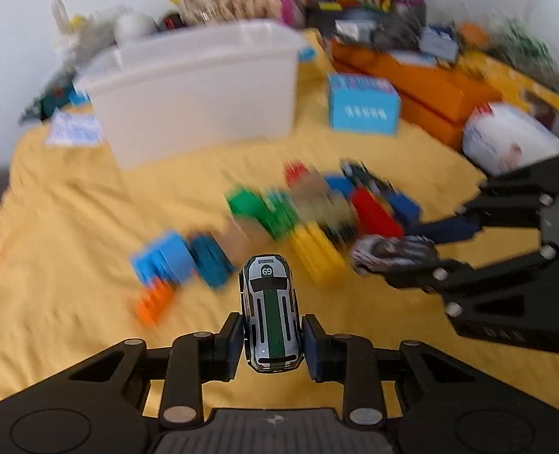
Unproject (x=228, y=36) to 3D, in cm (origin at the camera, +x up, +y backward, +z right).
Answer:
(29.2, -41.4, -7.5)

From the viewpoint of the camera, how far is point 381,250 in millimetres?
198

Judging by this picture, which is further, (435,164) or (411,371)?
(435,164)

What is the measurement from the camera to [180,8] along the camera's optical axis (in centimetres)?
55.1

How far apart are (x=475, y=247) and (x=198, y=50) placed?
45.1 cm

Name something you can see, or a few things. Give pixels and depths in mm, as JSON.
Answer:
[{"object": "white plastic bin", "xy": [196, 90], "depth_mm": 319}, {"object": "blue carton", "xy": [363, 105], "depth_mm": 401}, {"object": "wipes pack", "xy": [508, 141], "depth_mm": 324}, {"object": "yellow cloth", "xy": [61, 288], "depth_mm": 237}]

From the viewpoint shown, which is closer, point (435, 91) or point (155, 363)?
point (155, 363)

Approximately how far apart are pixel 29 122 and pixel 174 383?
25.73 inches

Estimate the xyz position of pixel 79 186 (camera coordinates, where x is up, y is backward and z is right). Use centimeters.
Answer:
(5.4, -32.6, -24.2)

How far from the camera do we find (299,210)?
279 mm

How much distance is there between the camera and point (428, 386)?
6.4 cm

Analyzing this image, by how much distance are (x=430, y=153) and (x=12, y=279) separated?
0.522 meters

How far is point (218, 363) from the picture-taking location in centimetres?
9.5

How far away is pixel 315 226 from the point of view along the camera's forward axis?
263mm

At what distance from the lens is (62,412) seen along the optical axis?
0.049 m

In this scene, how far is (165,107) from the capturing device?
323mm

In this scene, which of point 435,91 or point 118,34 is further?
point 118,34

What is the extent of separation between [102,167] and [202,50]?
22.8 cm
